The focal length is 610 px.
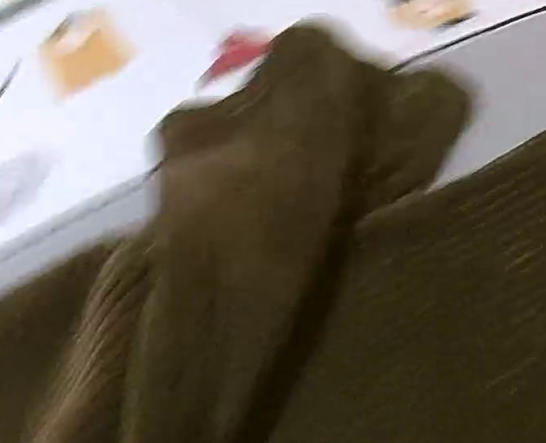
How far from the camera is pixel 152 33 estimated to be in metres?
0.501

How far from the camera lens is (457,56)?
39.1 cm

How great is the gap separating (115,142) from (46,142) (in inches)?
2.43

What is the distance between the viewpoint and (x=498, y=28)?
404 mm

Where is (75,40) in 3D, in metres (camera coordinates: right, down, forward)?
(-0.171, -0.169, 0.523)

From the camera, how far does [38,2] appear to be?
0.593 m

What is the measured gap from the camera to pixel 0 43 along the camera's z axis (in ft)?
1.823

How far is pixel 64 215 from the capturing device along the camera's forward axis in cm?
38.6

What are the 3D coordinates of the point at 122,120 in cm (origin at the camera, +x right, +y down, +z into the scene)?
(-10.6, -7.5, 43.3)

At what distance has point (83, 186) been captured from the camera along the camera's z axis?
1.306 ft

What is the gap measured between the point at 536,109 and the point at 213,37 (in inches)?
9.86

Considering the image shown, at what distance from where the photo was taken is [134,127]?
16.78 inches

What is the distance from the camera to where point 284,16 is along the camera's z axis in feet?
1.520

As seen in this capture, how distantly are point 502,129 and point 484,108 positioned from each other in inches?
0.83

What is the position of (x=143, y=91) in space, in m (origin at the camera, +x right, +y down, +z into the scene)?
(-0.094, -0.100, 0.452)
